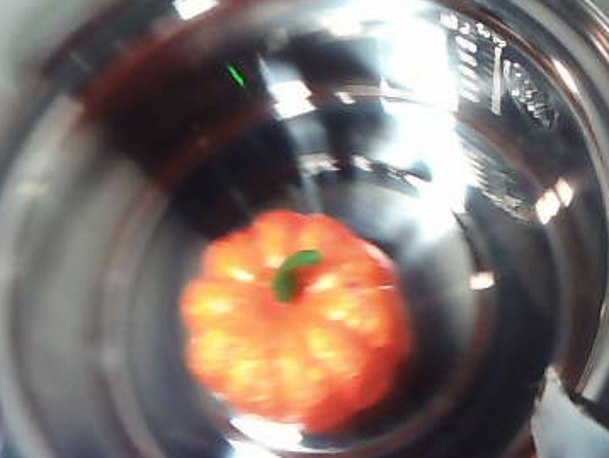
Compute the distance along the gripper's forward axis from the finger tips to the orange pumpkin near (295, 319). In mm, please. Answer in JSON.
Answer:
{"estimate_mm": 137}
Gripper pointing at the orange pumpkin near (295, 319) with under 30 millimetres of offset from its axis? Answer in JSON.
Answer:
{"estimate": false}
